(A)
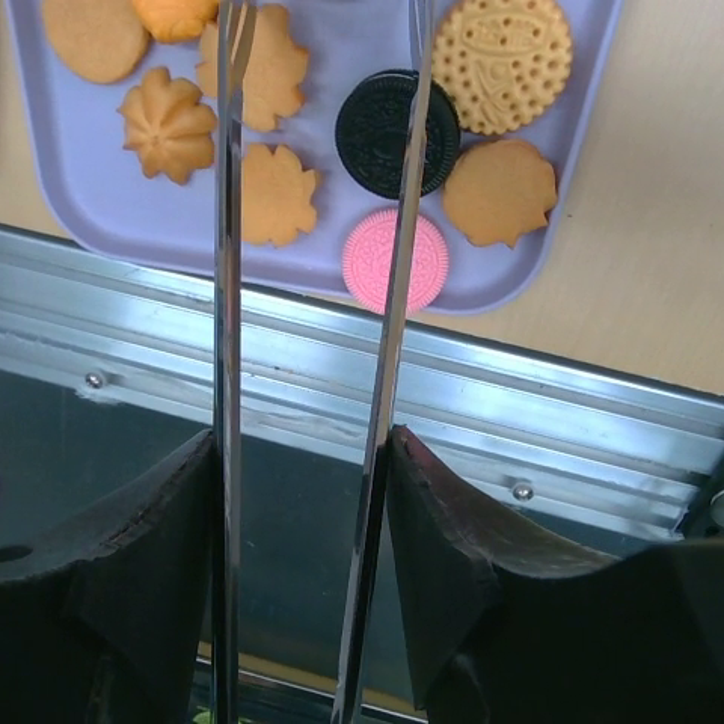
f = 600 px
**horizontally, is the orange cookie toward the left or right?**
Left

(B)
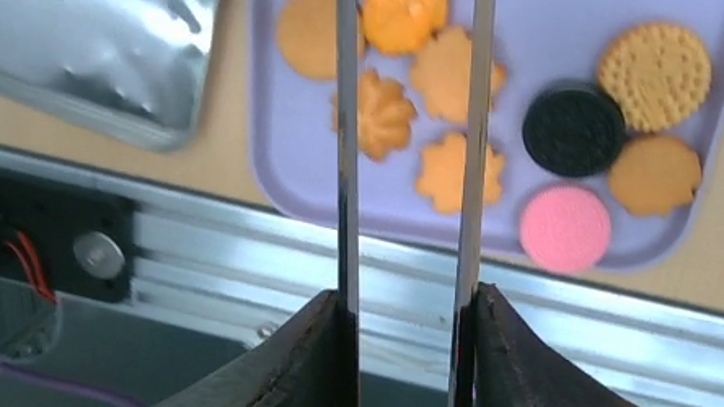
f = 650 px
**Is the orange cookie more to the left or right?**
Right

